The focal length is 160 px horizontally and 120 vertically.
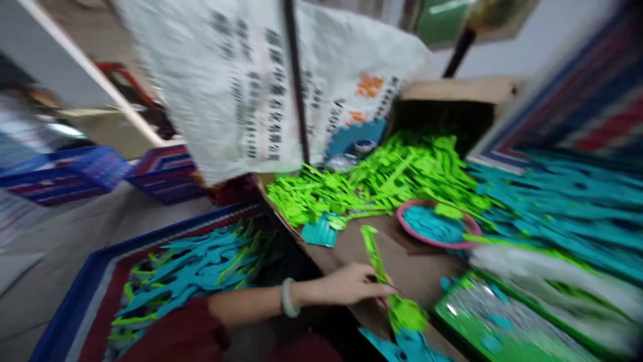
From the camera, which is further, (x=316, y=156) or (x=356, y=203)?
(x=316, y=156)

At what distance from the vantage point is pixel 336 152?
0.654m

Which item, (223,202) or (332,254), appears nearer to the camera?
(332,254)

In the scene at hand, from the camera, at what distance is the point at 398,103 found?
1.914 ft

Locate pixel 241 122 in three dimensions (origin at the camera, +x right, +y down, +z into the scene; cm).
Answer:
(-17.4, -19.2, 37.7)

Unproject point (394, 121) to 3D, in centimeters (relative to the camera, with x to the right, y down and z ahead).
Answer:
(32.1, -32.2, 62.7)

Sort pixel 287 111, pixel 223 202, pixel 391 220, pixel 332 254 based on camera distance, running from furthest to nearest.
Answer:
pixel 223 202, pixel 391 220, pixel 287 111, pixel 332 254

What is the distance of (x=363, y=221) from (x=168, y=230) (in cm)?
103.7

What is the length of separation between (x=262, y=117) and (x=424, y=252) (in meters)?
0.608

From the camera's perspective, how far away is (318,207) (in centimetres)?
48.8

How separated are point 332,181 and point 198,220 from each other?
868 millimetres

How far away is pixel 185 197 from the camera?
4.846 feet

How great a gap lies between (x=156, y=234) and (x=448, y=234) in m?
1.271

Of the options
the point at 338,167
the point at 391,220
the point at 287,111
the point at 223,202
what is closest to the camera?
the point at 287,111

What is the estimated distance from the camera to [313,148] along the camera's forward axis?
0.628 meters

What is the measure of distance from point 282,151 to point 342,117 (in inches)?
9.98

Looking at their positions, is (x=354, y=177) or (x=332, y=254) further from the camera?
(x=354, y=177)

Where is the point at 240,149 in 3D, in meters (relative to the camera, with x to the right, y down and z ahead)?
(-0.208, -0.124, 0.445)

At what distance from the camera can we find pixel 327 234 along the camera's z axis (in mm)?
432

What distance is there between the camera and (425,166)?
0.512m

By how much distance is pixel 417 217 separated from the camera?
16.95 inches

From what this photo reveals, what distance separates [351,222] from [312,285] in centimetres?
25.5

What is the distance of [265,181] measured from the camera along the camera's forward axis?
2.420ft
